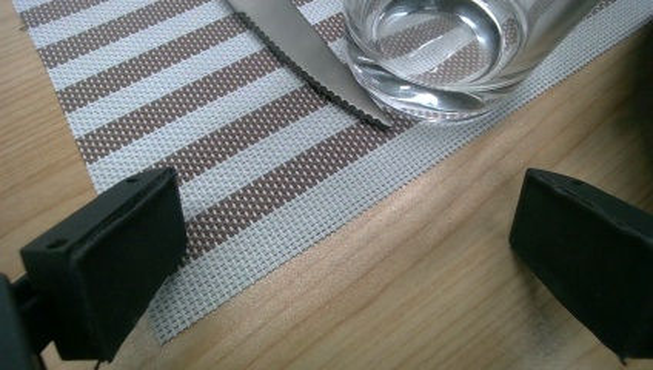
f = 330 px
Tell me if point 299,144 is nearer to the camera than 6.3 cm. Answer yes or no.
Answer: No
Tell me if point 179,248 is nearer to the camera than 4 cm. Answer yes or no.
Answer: No
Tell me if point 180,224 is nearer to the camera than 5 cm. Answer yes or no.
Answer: No
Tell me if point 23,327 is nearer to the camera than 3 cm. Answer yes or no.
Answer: No
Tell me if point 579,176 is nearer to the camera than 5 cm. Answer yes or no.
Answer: No
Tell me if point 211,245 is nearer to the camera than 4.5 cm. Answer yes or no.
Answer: No
